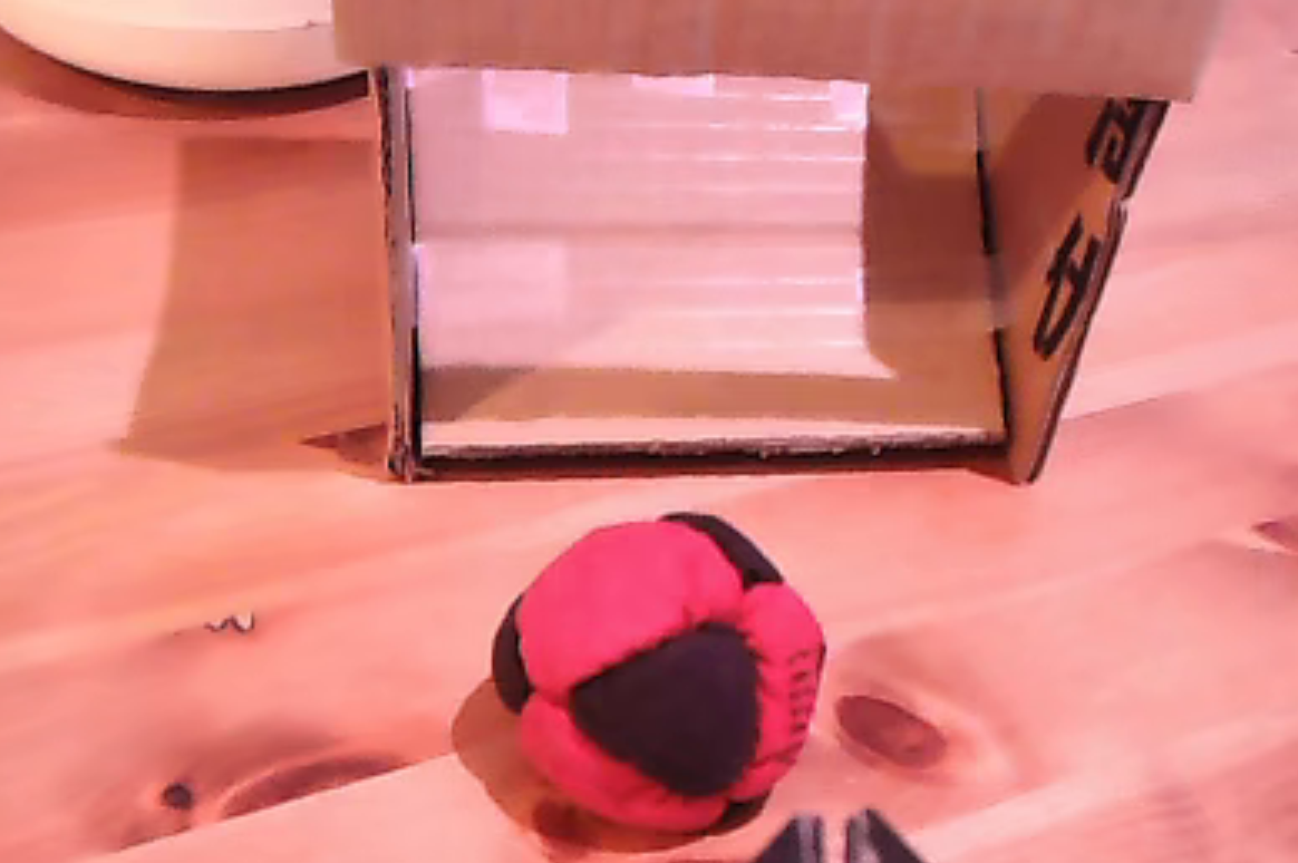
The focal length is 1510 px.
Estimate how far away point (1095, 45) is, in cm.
27.3
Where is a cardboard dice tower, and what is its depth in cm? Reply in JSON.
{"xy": [804, 21], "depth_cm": 26.2}
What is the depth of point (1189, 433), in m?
0.378
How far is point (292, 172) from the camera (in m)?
0.409
